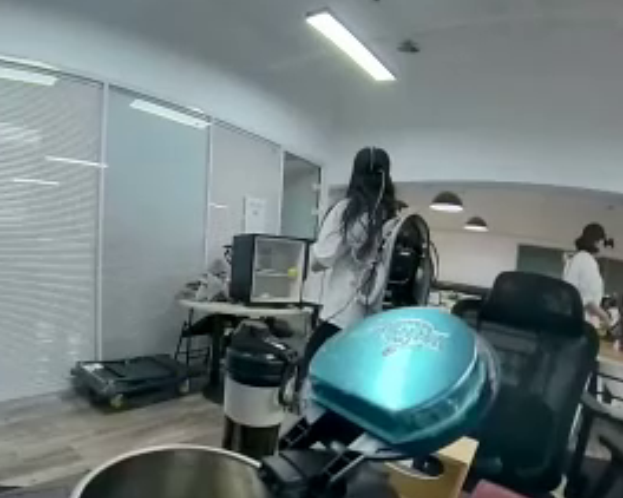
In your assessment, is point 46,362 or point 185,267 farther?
point 185,267

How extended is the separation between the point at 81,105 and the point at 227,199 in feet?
5.268

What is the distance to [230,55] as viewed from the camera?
11.529 ft

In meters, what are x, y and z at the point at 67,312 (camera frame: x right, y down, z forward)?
(-1.711, 0.395, 2.113)

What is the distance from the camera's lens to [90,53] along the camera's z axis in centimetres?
229.9

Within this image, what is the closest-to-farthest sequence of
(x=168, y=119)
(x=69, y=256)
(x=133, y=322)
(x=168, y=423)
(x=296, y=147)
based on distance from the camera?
1. (x=168, y=423)
2. (x=69, y=256)
3. (x=133, y=322)
4. (x=168, y=119)
5. (x=296, y=147)

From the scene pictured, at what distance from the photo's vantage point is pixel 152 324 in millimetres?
2749

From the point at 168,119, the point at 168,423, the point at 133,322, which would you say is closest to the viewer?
the point at 168,423

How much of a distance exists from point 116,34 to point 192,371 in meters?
2.782

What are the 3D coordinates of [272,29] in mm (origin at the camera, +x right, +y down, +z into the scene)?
(-259, -2274, 3667)

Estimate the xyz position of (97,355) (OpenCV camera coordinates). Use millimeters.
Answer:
(-1605, 778, 2308)

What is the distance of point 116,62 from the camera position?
248.8 centimetres

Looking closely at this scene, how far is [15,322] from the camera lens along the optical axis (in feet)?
5.817

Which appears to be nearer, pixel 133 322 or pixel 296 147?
pixel 133 322

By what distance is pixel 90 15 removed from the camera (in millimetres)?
2287

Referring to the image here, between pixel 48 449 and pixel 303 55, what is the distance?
439.2 centimetres

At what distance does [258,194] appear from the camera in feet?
12.735

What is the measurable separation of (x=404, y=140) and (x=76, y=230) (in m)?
3.764

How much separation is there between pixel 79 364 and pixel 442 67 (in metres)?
4.830

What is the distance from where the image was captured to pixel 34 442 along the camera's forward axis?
130.7 cm

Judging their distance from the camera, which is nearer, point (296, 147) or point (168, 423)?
point (168, 423)

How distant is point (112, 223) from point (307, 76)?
3107 mm

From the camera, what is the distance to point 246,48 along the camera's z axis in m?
3.685
